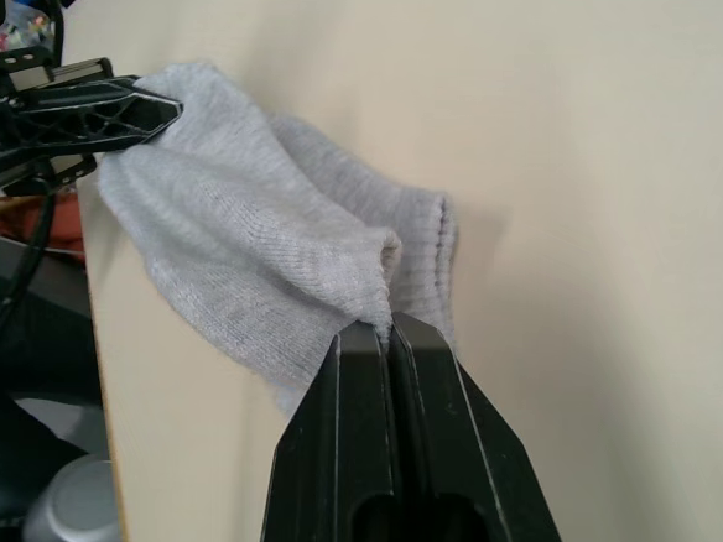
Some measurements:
**How far away does point (x=658, y=451) sit from the point where this was shot? Give it in centimeters.**
11.3cm

**farther from camera: point (x=52, y=541) or point (x=395, y=411)?**
Point (x=52, y=541)

**Estimate how far from the lens point (x=185, y=220) is. Give it in centimeters.**
15.2cm

**What depth would a depth sensor at the camera report for point (x=427, y=444)? Give it in centimeters.**
6.0cm

**distance camera point (x=373, y=391)
Give it in centimeters.**
6.8cm

**How far is point (x=386, y=291) from where the picture was taken? Give it in centimeters.**
9.4cm

